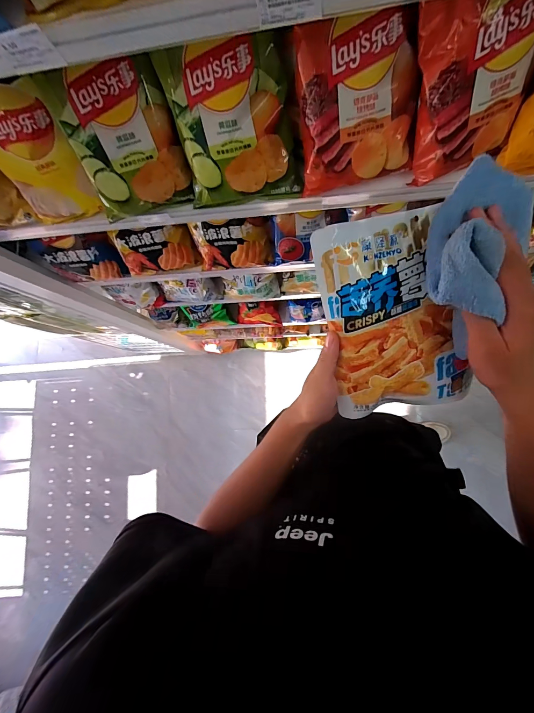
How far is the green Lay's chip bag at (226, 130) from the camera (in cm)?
40.2
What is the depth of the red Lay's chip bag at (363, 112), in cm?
38.5
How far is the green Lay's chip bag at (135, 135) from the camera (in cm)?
41.4
